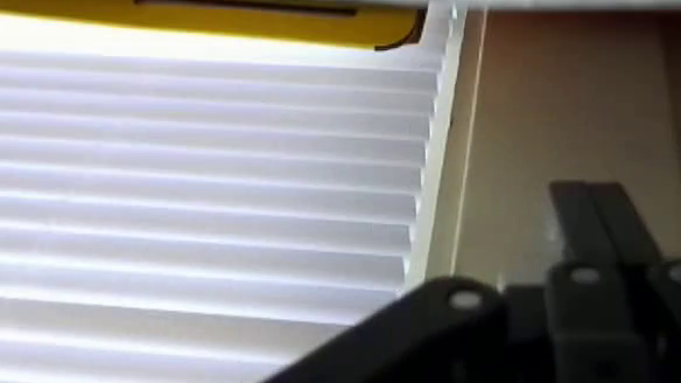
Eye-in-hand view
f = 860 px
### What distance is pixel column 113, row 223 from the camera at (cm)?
45.3 cm

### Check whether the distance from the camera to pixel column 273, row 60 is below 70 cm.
Yes

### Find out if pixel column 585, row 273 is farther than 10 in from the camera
No

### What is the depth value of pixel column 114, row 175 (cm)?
47.4 cm

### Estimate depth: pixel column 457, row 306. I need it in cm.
11.8 cm

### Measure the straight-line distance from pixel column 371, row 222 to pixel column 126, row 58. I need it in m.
0.197 m

